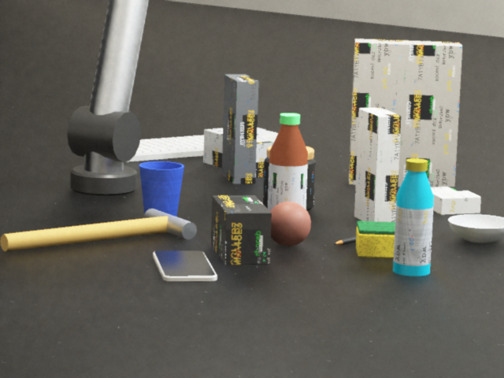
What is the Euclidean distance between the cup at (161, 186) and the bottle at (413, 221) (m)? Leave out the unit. 0.47
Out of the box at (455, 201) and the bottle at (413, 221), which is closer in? bottle
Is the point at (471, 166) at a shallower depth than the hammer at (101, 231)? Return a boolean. False
